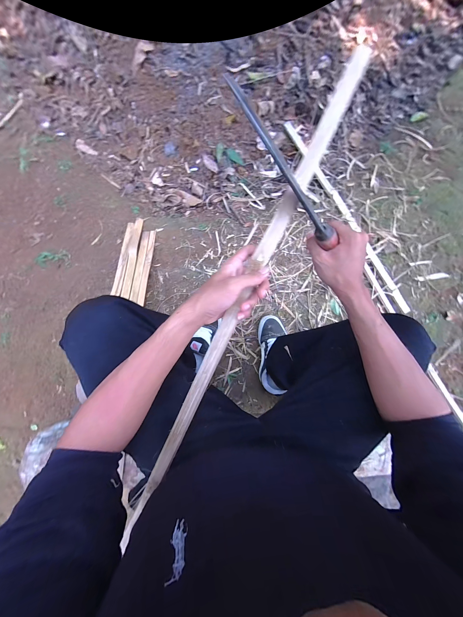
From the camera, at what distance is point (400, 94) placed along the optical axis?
0.95 metres

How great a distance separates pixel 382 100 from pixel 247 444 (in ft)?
4.83

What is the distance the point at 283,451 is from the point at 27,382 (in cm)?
95.5

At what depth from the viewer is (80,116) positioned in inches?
36.03

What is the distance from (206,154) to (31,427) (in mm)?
1250

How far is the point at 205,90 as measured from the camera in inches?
33.33

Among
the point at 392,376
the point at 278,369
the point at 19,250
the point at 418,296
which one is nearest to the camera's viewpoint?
the point at 392,376

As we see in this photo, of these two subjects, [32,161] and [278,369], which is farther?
[32,161]

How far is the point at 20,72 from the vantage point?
0.87 metres

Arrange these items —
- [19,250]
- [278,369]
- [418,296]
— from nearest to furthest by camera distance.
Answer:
[278,369] < [19,250] < [418,296]

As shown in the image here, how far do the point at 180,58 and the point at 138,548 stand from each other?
138.0cm

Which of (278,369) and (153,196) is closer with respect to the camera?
(278,369)

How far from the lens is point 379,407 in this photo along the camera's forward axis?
1.145ft

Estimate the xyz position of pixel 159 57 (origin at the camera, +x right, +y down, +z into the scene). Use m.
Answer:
(-0.289, -1.012, 0.840)

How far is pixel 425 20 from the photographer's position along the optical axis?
1.00 meters

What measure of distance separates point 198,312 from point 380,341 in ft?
0.94

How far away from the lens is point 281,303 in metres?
0.80

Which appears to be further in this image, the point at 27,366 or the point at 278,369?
the point at 27,366

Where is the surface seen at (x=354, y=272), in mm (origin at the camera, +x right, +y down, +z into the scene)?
(197, -58, 334)

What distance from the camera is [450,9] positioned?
1.03m

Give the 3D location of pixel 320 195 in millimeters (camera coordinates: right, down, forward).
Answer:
(356, -454, 838)

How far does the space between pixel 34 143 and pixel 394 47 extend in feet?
5.31

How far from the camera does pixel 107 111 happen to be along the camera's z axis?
90.6 centimetres
